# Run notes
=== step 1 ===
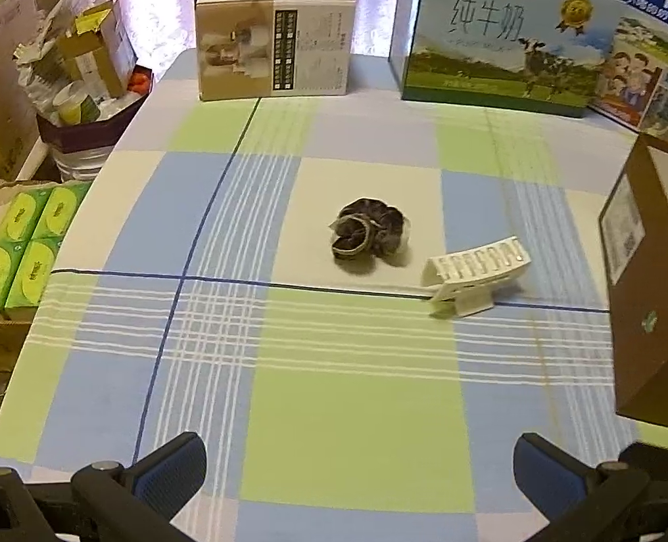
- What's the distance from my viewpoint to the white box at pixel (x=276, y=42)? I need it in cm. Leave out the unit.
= 53.2
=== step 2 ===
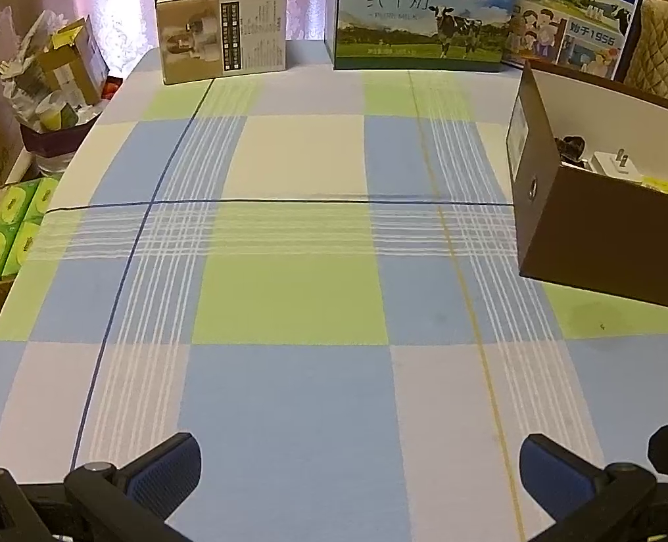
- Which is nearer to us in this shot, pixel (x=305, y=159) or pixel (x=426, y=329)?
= pixel (x=426, y=329)
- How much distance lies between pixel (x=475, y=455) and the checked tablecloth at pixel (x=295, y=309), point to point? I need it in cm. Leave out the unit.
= 17.7
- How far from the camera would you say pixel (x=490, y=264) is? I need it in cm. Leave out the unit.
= 43.0
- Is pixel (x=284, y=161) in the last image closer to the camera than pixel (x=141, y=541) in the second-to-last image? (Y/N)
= N
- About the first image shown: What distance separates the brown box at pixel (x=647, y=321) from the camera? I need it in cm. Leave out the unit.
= 31.6
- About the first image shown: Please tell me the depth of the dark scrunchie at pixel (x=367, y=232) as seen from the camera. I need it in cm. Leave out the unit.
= 37.8
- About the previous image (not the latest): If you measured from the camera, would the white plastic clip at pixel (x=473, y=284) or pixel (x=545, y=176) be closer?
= white plastic clip at pixel (x=473, y=284)
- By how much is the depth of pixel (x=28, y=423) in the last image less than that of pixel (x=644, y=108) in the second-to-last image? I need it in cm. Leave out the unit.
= 30.4
